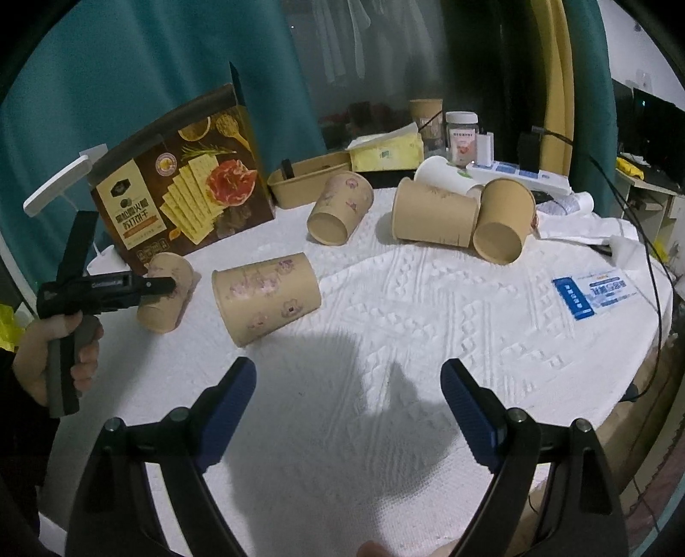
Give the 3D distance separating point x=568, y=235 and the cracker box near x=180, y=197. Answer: 577 mm.
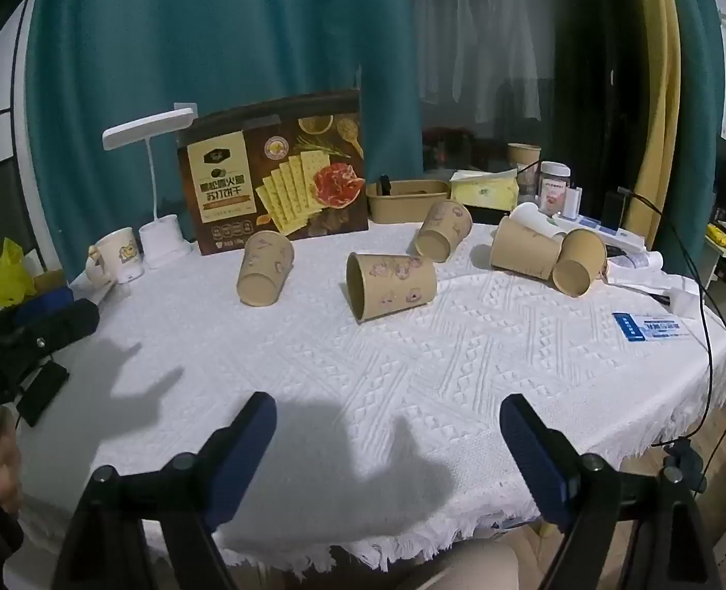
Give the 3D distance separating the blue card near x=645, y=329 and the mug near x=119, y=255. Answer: 873 mm.
